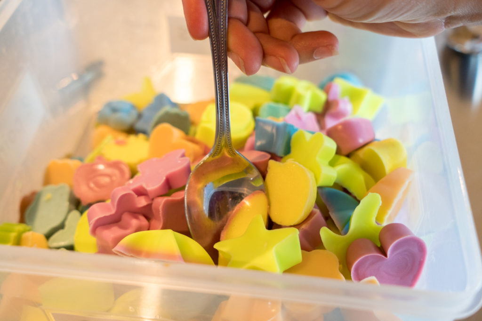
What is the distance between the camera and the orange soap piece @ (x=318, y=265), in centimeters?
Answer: 26.5cm.
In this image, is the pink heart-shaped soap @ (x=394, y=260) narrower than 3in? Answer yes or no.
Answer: Yes.
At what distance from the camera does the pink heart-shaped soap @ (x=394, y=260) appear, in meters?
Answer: 0.267m.
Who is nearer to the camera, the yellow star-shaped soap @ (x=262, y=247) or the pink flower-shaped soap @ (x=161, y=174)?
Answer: The yellow star-shaped soap.
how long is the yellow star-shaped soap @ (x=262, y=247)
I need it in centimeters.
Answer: 3.8cm.
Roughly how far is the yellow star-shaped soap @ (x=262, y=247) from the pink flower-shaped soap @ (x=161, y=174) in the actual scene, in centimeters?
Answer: 8.1cm.
